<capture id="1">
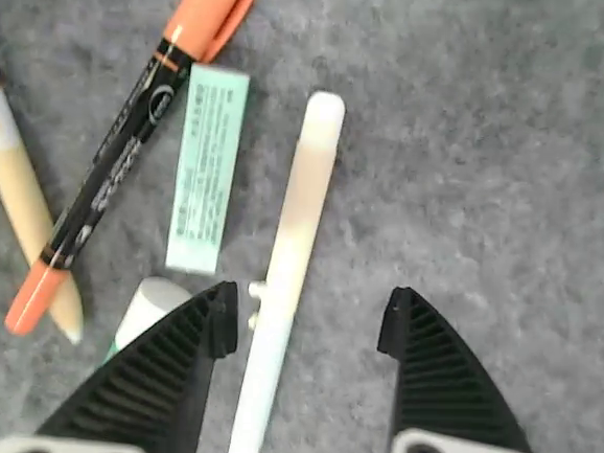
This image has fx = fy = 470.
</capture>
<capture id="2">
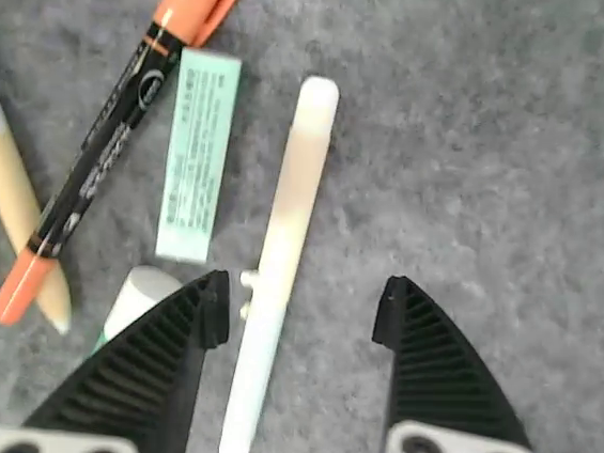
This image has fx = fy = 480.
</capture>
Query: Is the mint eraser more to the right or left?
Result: left
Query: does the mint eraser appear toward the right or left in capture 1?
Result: left
